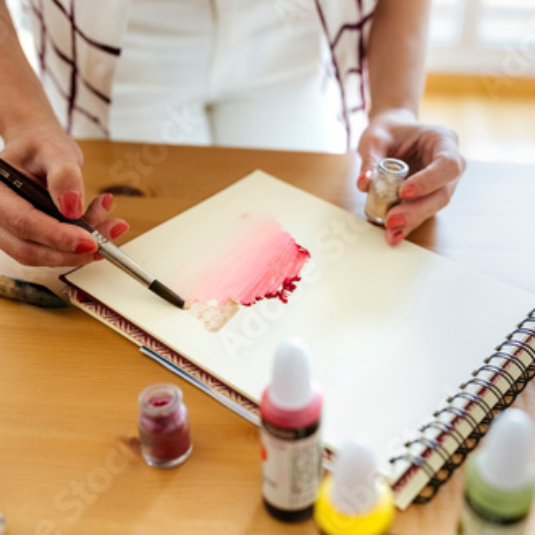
- What's the z-distance of the red ink dropper bottle located at (x=291, y=435) from the camera?
a. 673 mm
b. 377 mm
- b
- how far is it the spiral-bound notebook located at (x=349, y=317) to the point at (x=123, y=159)
a. 138 mm
b. 214 mm
- b
- From this vantage point, how far off is the spiral-bound notebook located at (x=349, y=317)?
a. 122 mm
b. 194 mm
c. 484 mm
d. 306 mm
- c
- What distance is the point at (x=143, y=369) from the camera at?
a. 150 mm
b. 464 mm
c. 85 mm
d. 264 mm
- b
- What's the distance from my viewpoint to the notebook spiral binding located at (x=495, y=374)?
a. 135 mm
b. 303 mm
c. 202 mm
d. 453 mm
- d
- Which is nearest the camera out of the point at (x=366, y=377) and the point at (x=123, y=159)?
a. the point at (x=123, y=159)
b. the point at (x=366, y=377)
- b
- How far is the point at (x=443, y=430) from me, looking through this camera?
a. 771 mm
b. 1399 mm
c. 235 mm
d. 425 mm
- d
- How far is it from the notebook spiral binding located at (x=495, y=374) over to the point at (x=443, y=430)?
a. 44 mm
b. 28 mm
- a
